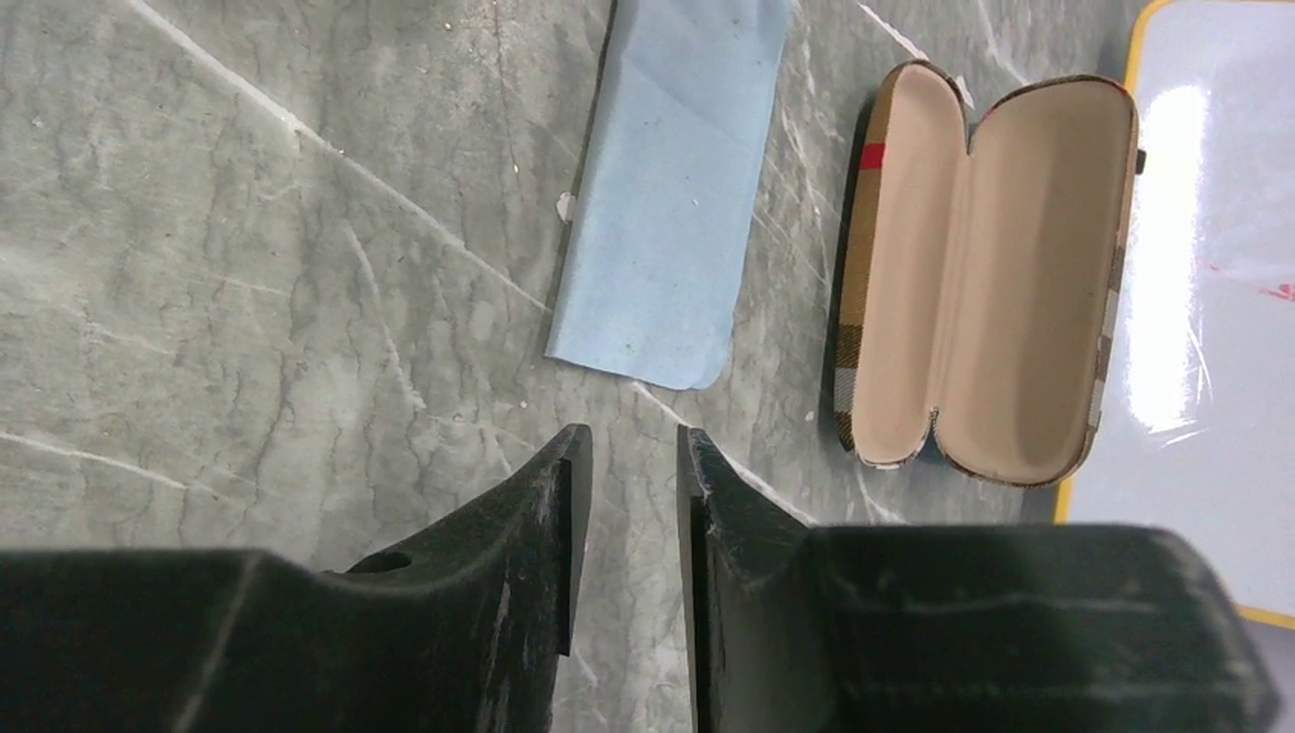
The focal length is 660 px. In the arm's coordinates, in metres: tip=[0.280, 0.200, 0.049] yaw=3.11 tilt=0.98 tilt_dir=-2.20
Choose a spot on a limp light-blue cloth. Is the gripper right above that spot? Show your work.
Limp light-blue cloth: pixel (694, 49)
Going straight down, the gripper lands at: (537, 417)
Gap right in the image: about 0.056 m
Gap up in the image: about 0.109 m
Image right, in the arm's axes = (cos(yaw), sin(yaw)) = (cos(3.11), sin(3.11)) = (-1.000, 0.032)
Image up, in the arm's axes = (-sin(yaw), cos(yaw)) = (-0.032, -1.000)
Move = gap right * image right + gap up * image up = 0.056 * (-1.000, 0.032) + 0.109 * (-0.032, -1.000) = (-0.059, -0.107) m
Target = tip + move = (0.280, 0.200) + (-0.059, -0.107) = (0.221, 0.093) m
Length of the move = sqrt((-0.059)^2 + (-0.107)^2) = 0.122 m
Lined up (within 0.02 m)? 0.122 >= 0.02, so no
